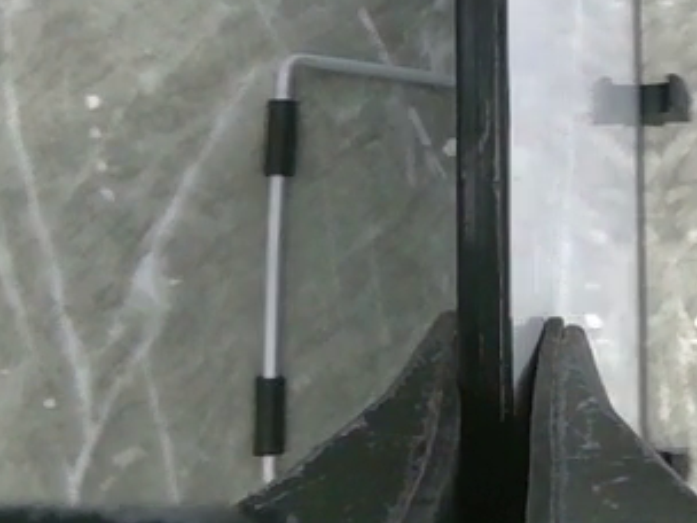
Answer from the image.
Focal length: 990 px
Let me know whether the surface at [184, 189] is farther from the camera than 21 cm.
Yes
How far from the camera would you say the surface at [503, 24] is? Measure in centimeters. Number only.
11.0
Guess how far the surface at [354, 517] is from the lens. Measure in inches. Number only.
3.1
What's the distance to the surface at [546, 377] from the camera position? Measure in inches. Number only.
4.4
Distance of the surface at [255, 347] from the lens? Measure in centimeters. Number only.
35.4
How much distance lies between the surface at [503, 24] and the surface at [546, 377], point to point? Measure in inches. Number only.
1.6
